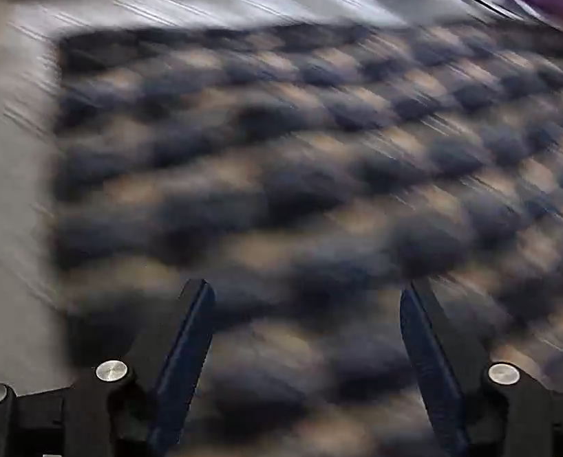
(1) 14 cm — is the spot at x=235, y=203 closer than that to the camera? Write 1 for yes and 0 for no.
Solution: 0
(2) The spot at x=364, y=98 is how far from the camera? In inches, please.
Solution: approx. 10 in
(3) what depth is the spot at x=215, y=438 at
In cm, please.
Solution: approx. 14 cm
